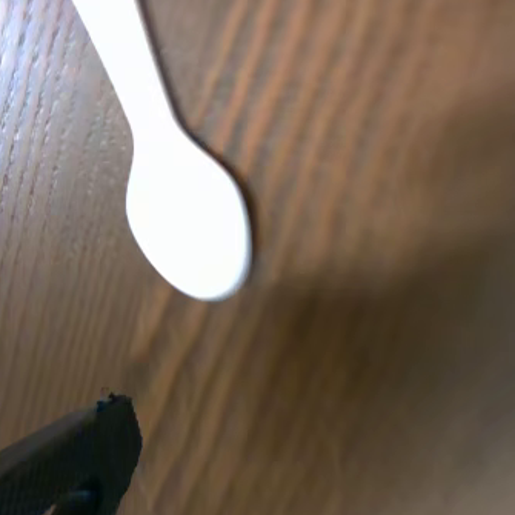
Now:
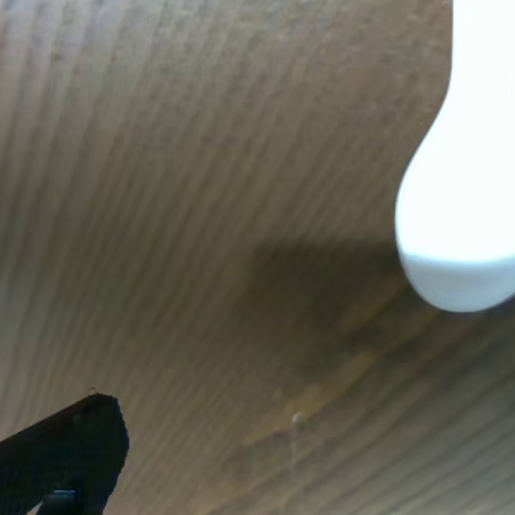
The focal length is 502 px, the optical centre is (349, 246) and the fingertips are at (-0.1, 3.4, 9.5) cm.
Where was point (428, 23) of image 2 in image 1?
[107, 106]
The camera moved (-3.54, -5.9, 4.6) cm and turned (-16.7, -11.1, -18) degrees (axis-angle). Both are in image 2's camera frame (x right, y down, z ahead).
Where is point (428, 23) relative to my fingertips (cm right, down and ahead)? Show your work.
Same point in image 1: (107, 106)
Lens distortion: small
Corrected for the turn = (107, 106) rotated by (16.7, 11.1, 18) degrees = (272, -116)
Parallax in x = 272 - 428 = -156 px
Pixels from centre = 272 - 349 = -77 px
Depth = (focal length * move right - pixels from centre * move ahead) / parallax = (502 * (-3.54) - (-77) * 4.6) / (-156) = (-1777.08 - (-354.2)) / (-156) = -1422.88 / (-156) = 9.1 cm
Right of the camera = (x - centre x) * depth / focal length = (428 - 349) * 9.1 / 502 = 1.4 cm
Down from the camera = (y - centre y) * depth / focal length = (23 - 246) * 9.1 / 502 = -4.0 cm
From the fingertips = (right, down, depth) - fingertips = (1.4, -4.0, 9.1) - (-0.1, 3.4, 9.5) = (1.5, -7.4, -0.4) cm
Would closing now pinch that exact spot? no
